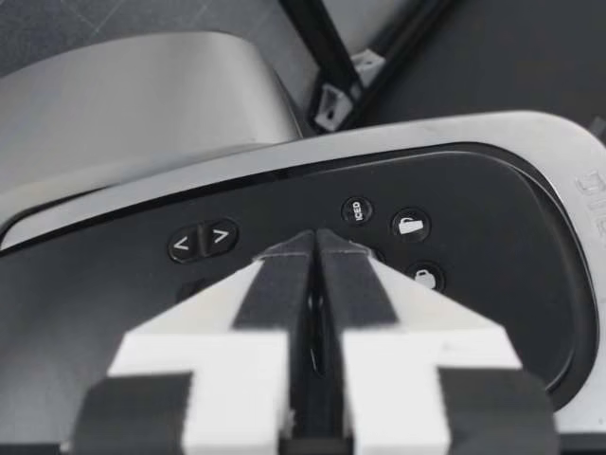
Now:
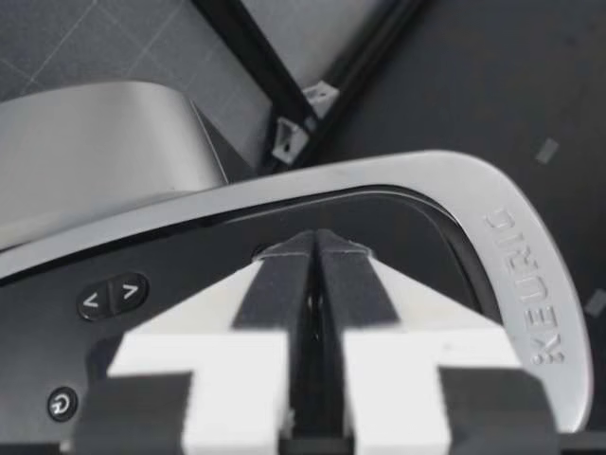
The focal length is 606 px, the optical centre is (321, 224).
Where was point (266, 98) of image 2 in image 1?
[314, 62]
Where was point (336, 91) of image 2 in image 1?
[382, 60]
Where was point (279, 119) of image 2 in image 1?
[325, 86]
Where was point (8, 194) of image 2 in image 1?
[92, 138]
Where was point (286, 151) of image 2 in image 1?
[329, 118]
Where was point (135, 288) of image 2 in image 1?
[226, 233]
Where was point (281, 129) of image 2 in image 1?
[326, 96]
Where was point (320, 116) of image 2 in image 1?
[365, 84]
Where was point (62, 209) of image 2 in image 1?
[147, 155]
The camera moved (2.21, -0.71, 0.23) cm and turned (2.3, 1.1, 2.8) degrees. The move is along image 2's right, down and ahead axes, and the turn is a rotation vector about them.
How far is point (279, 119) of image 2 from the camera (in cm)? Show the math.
Match in image 1: (325, 86)
Lens distortion: small
Without the rotation = (325, 86) rotated by (-2.3, -1.1, -2.8) degrees = (307, 112)
Disparity in x = 307 - 279 = 28 px
Pixels from centre = 307 - 321 = -14 px
Depth = (focal length * move right - pixels from centre * move ahead) / disparity = (606 * 2.21 - (-14) * 0.23) / 28 = (1339.26 - (-3.22)) / 28 = 1342.48 / 28 = 47.9 cm
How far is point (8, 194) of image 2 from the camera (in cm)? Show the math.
Match in image 1: (92, 138)
Lens distortion: small
Without the rotation = (92, 138) rotated by (-2.3, -1.1, -2.8) degrees = (76, 174)
Disparity in x = 76 - 8 = 68 px
Pixels from centre = 76 - 321 = -245 px
Depth = (focal length * move right - pixels from centre * move ahead) / disparity = (606 * 2.21 - (-245) * 0.23) / 68 = (1339.26 - (-56.35)) / 68 = 1395.61 / 68 = 20.5 cm
